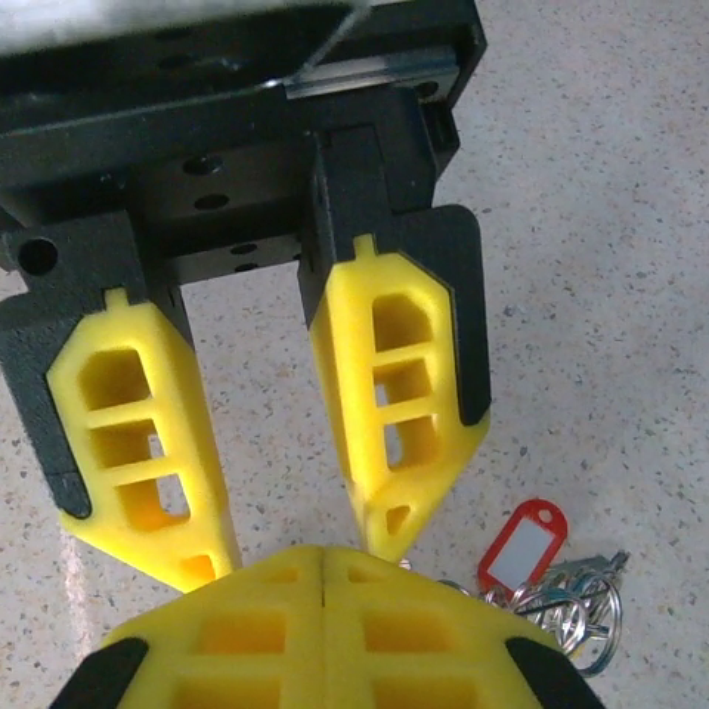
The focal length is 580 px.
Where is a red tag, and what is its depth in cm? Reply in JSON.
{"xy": [531, 538], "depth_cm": 24.0}
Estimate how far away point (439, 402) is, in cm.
10.5
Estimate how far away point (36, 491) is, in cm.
26.1
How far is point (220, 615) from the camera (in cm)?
7.1
